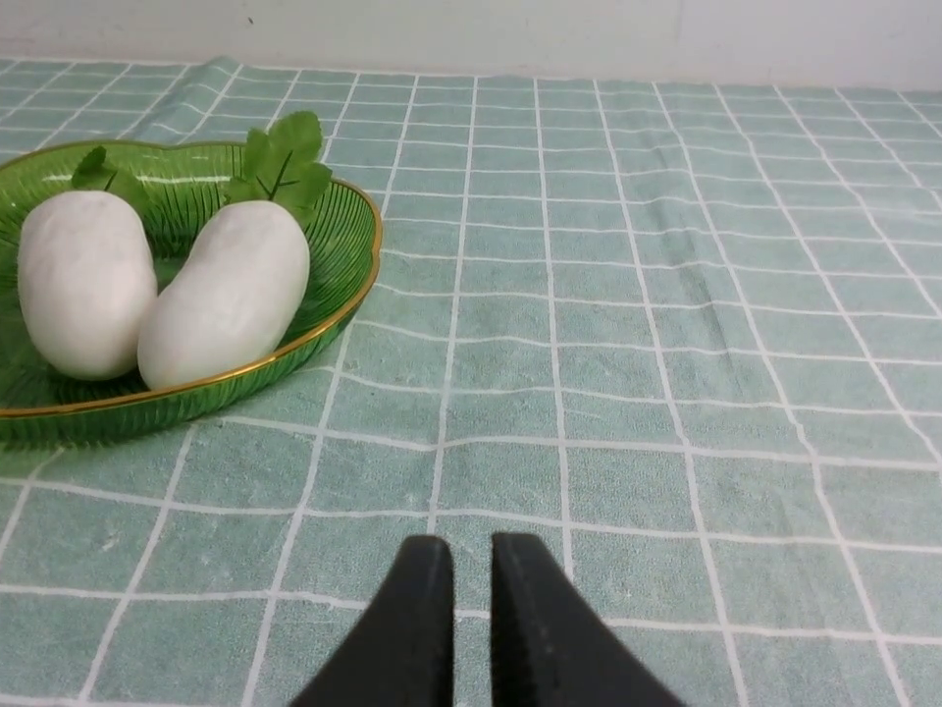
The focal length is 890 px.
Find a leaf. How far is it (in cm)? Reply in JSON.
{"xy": [285, 178], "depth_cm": 46.8}
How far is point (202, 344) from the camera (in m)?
0.34
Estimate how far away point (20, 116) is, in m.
0.66
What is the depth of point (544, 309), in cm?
44.0
